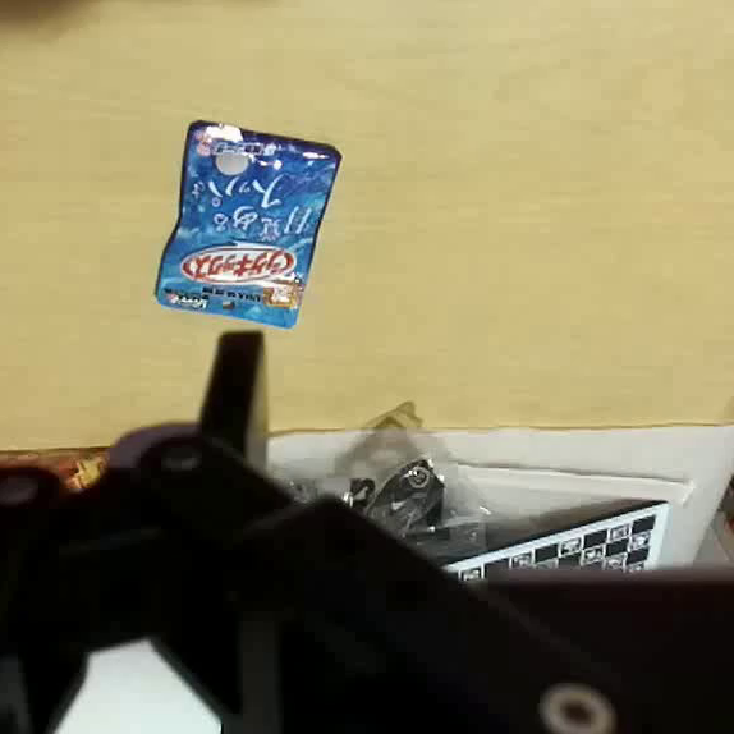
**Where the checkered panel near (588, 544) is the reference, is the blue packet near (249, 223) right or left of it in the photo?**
left

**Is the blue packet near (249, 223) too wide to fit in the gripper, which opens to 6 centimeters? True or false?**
True.

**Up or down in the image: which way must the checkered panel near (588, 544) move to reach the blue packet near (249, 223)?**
up

